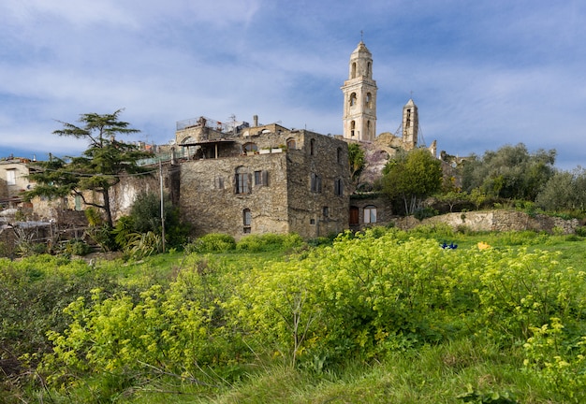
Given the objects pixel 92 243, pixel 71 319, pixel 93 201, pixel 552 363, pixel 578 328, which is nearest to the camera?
pixel 552 363

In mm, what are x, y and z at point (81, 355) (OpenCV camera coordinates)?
(-4075, 2973, 8250)

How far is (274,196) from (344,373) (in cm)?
2182

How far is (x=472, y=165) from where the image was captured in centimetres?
3859

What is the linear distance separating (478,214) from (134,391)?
24700mm

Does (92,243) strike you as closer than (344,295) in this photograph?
No

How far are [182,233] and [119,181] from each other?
7.34 meters

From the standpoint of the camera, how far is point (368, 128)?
59844 mm

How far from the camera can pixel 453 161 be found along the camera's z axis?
53062 millimetres

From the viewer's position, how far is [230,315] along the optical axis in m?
7.25

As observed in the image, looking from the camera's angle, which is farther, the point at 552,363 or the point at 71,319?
the point at 71,319

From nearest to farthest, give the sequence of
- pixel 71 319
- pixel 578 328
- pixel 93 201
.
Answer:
pixel 578 328 → pixel 71 319 → pixel 93 201

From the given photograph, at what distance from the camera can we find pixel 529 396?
3996 mm

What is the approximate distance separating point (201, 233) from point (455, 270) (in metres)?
24.1

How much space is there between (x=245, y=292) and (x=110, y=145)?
79.4 ft

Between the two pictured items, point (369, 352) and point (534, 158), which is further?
point (534, 158)

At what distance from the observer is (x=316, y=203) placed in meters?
28.7

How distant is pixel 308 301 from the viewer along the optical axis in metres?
5.99

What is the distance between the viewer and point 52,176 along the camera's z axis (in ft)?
85.3

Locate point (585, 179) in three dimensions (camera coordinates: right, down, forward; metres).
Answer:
(19.44, -1.52, 28.41)

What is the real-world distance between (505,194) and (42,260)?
32.0 m

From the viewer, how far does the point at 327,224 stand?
96.4ft

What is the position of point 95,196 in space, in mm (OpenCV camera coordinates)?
(-15143, -394, 32688)
